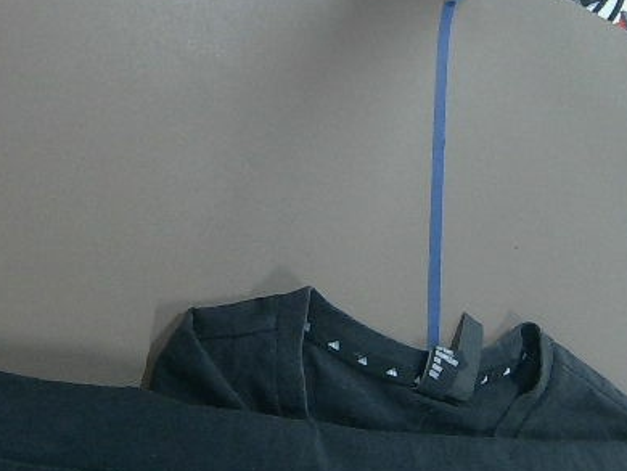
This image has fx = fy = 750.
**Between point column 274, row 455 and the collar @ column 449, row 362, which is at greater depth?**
The collar @ column 449, row 362.

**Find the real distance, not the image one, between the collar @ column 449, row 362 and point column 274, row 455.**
~0.133 meters.

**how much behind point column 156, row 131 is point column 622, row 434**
~0.171 meters.

